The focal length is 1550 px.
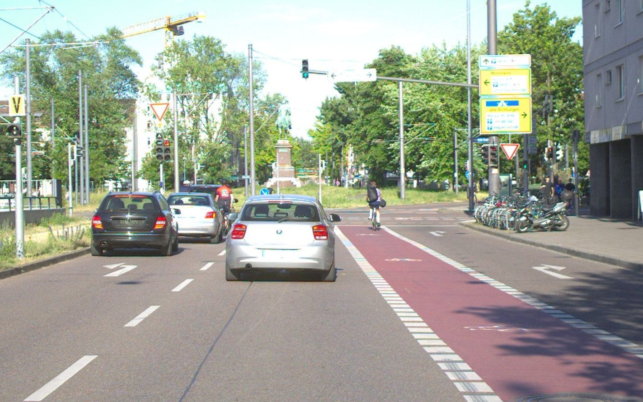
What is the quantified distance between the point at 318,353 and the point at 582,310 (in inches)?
256

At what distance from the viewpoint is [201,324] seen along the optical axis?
17.3 metres

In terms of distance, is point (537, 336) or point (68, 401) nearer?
point (68, 401)

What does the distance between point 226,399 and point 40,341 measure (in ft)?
14.7

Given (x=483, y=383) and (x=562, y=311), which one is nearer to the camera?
(x=483, y=383)

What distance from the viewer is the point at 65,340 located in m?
15.3

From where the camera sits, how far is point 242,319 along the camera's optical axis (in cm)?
1804

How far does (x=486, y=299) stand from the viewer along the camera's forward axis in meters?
21.7

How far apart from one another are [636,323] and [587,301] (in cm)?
351

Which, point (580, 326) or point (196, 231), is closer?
point (580, 326)

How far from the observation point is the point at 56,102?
29.8m

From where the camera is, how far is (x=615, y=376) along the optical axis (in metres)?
12.7

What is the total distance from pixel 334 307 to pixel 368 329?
3479mm

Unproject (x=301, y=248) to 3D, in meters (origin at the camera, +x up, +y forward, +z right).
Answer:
(-0.73, 23.79, -0.31)

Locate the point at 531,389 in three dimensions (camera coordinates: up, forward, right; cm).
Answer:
(-143, 1180, 160)

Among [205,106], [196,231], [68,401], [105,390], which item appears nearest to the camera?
[68,401]

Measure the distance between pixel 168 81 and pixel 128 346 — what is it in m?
45.7

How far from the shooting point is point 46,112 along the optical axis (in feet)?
97.6

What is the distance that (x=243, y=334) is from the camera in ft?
52.6

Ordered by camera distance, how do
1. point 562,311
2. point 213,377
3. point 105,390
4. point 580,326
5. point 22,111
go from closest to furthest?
point 105,390 → point 213,377 → point 580,326 → point 562,311 → point 22,111

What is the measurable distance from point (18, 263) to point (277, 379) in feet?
50.0

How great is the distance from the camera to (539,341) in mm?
15642

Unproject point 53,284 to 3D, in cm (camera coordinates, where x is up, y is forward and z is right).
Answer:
(-129, 2391, -413)
